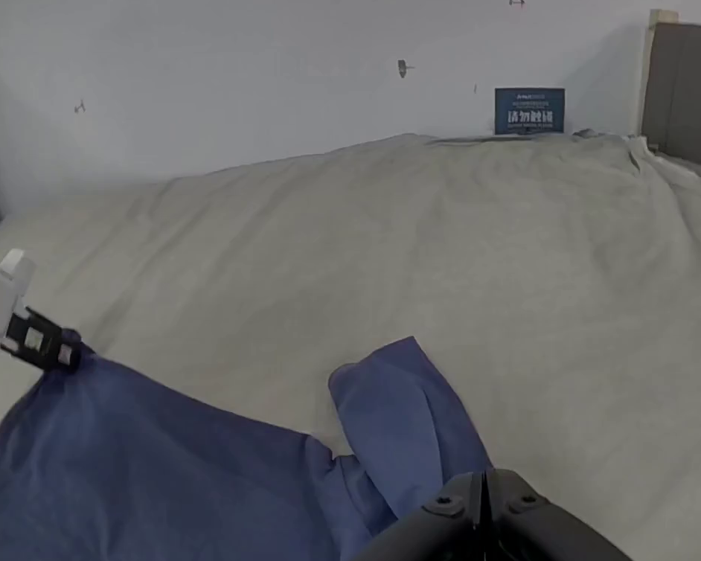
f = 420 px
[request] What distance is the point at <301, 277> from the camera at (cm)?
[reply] 50.6
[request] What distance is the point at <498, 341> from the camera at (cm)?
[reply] 35.0
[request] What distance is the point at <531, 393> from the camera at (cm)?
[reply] 29.6
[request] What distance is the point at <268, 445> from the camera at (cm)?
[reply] 30.4
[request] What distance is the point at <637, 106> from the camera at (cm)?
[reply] 84.8
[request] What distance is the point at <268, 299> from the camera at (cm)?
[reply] 48.6
